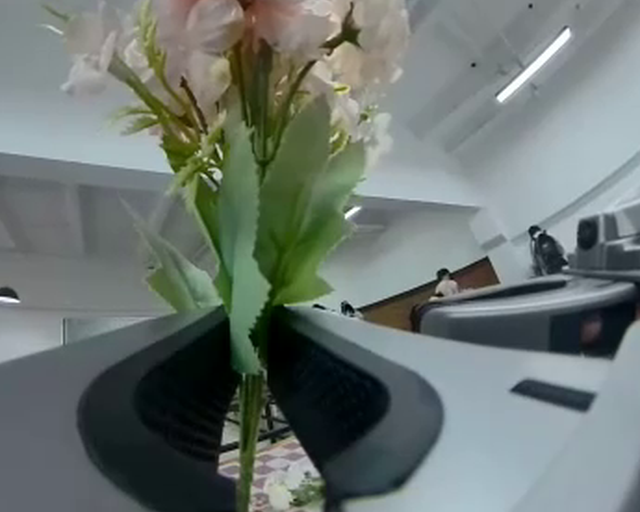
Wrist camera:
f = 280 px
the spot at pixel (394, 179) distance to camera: 300 centimeters
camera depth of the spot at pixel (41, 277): 437 centimeters
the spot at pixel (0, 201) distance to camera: 250 centimeters
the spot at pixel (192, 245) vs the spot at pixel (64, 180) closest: The spot at pixel (64, 180)
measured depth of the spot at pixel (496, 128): 410 centimeters
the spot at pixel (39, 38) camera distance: 90 centimeters
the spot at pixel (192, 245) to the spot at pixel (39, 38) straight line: 506 centimeters
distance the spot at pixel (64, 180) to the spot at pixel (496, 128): 550 centimeters
